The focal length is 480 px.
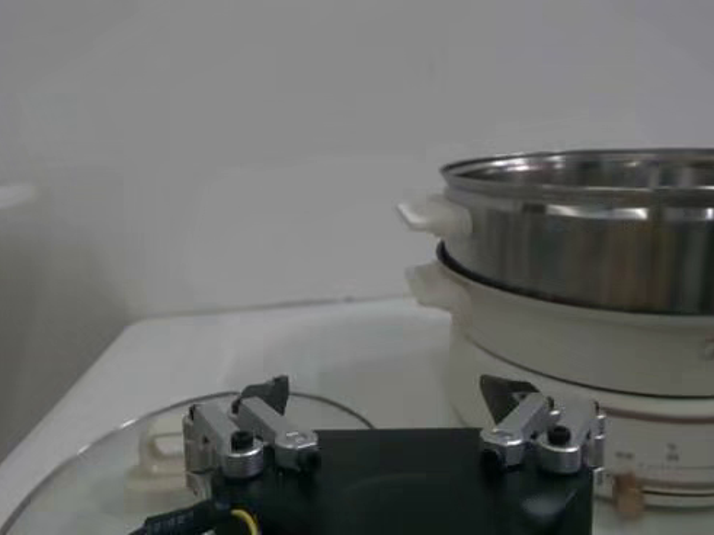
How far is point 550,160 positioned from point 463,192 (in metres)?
0.22

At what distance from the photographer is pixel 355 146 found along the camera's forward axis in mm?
667

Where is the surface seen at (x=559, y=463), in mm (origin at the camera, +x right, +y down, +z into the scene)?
(62, 59, 143)

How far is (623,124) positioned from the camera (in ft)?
2.27

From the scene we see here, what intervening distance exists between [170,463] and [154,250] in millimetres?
399

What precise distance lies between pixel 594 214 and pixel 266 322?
0.49m

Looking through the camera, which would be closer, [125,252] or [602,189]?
[602,189]

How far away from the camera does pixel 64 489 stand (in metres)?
0.37

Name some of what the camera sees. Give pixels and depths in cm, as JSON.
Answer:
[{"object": "steamer", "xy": [634, 233], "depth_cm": 26.2}, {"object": "cover", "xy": [95, 467], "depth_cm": 39.4}]

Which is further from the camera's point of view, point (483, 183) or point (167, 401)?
point (167, 401)

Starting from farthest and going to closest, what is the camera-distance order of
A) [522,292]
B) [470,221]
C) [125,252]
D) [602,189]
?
[125,252] > [470,221] > [522,292] > [602,189]

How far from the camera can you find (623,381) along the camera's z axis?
29.3cm

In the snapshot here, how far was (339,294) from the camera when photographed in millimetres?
730

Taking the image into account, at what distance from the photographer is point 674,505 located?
309 millimetres

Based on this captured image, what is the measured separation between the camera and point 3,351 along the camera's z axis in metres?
0.71

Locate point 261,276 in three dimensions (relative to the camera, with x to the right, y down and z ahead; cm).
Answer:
(-14.2, 1.4, 71.1)

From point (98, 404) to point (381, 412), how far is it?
290 mm

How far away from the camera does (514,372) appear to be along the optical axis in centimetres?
33.9
